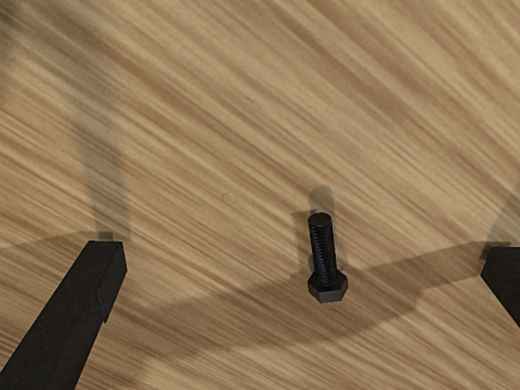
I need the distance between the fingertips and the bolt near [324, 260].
My estimate: 0.6 cm.

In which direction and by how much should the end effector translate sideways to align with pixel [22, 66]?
Just about 6.5 cm left.

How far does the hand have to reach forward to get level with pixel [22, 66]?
Approximately 0.7 cm.

